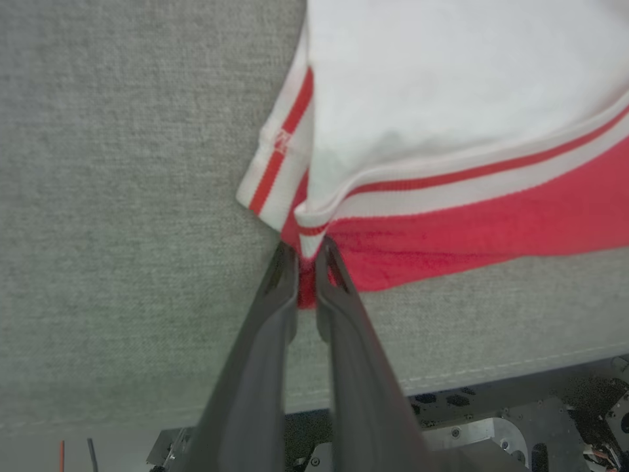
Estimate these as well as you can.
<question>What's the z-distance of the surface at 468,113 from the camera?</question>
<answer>The range from the camera to the surface at 468,113 is 4.1 inches.</answer>
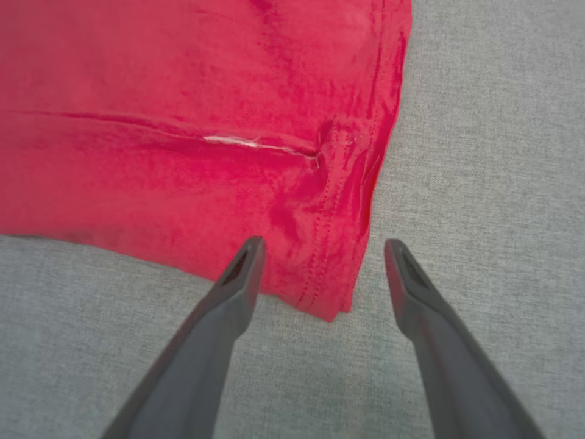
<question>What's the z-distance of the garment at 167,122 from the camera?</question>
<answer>The range from the camera to the garment at 167,122 is 6.7 inches.</answer>
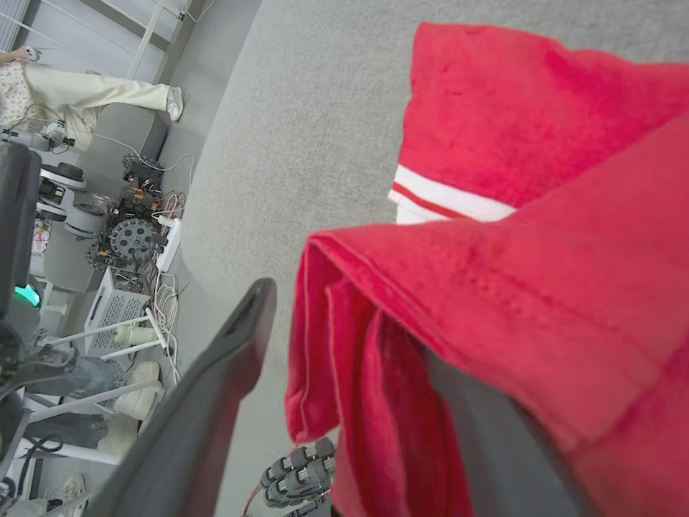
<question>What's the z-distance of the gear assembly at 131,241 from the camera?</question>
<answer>The range from the camera to the gear assembly at 131,241 is 61.4 inches.</answer>
